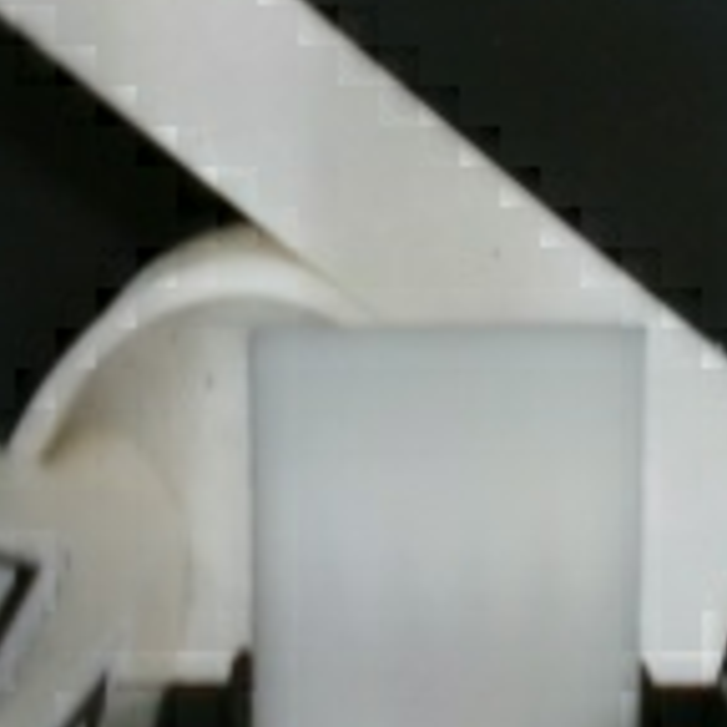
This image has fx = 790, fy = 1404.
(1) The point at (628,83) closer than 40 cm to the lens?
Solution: yes
